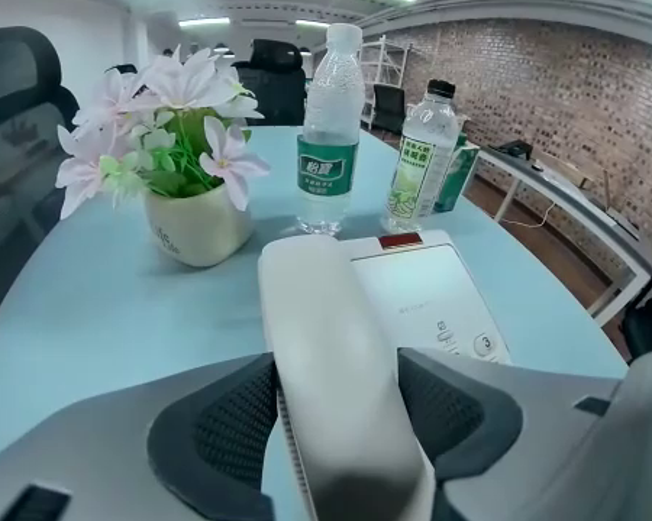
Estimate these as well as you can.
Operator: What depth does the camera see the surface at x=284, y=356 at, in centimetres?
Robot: Close to 9.2 cm.
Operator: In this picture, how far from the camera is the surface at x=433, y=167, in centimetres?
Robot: Around 21.8 cm.
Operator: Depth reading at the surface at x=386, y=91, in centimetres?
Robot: The surface at x=386, y=91 sits about 228.8 cm away.
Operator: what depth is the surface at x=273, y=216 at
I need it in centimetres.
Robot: The camera is 30.8 cm from the surface at x=273, y=216.
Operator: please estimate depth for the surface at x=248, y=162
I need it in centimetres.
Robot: Around 17.5 cm.
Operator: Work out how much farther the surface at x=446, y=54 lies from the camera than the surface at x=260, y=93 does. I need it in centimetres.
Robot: 155.0 cm, approximately.
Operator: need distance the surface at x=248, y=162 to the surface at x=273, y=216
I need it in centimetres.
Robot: Approximately 13.5 cm.
